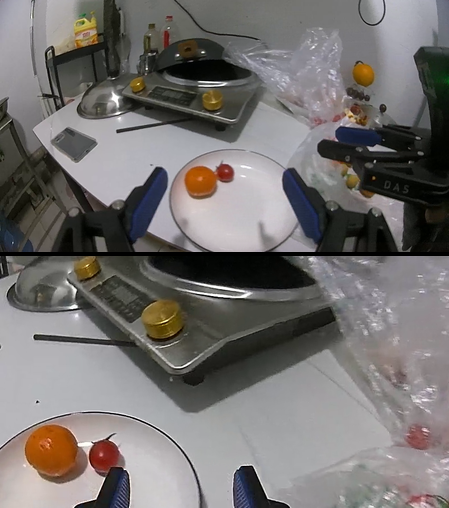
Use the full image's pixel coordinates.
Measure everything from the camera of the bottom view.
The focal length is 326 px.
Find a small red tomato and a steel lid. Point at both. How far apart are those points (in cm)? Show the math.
Small red tomato: at (105, 455), depth ≈ 25.1 cm
Steel lid: at (43, 287), depth ≈ 57.8 cm
Difference across the image ≈ 32.7 cm
Depth difference = 57.8 - 25.1 = 32.7 cm
Distance = √(difference across the image² + depth difference²) = √(32.7² + 32.7²) = 46.2 cm
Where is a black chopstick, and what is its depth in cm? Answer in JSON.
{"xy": [85, 341], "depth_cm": 44.0}
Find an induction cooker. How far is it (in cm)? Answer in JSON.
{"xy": [212, 308], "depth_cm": 34.6}
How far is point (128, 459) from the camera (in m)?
0.268
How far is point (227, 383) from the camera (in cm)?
37.3
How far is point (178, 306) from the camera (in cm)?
30.3
